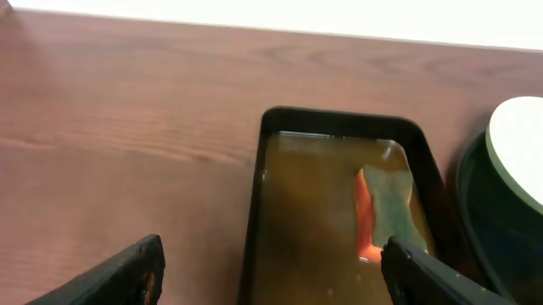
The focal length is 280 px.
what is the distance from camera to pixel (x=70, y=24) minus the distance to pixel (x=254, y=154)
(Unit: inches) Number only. 6.9
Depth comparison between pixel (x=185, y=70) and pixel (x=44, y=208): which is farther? pixel (x=185, y=70)
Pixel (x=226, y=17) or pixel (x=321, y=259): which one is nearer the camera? pixel (x=321, y=259)
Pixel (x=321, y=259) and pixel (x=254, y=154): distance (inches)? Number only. 5.5
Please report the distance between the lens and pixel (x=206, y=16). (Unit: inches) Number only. 20.9
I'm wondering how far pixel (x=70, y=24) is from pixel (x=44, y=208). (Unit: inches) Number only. 16.0
